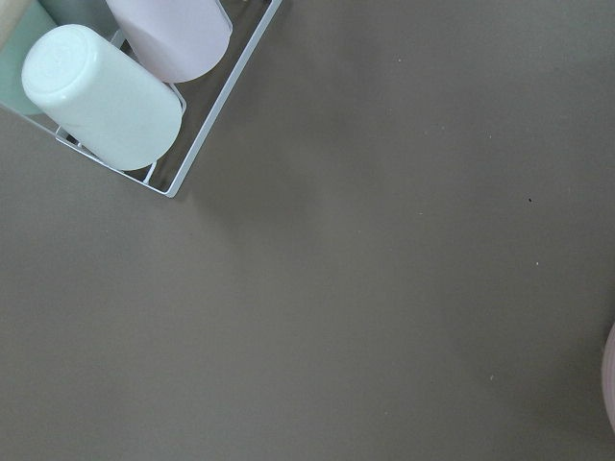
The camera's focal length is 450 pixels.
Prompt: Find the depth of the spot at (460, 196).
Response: The camera is 38.6 cm from the spot at (460, 196).

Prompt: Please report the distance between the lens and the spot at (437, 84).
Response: About 40.3 cm.

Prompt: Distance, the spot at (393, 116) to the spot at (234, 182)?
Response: 15.6 cm or so.

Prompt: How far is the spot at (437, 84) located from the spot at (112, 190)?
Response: Around 31.6 cm, point to point.

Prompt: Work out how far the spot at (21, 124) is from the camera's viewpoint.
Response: It's about 44.5 cm away.

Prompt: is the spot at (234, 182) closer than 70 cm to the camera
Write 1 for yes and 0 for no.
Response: 1

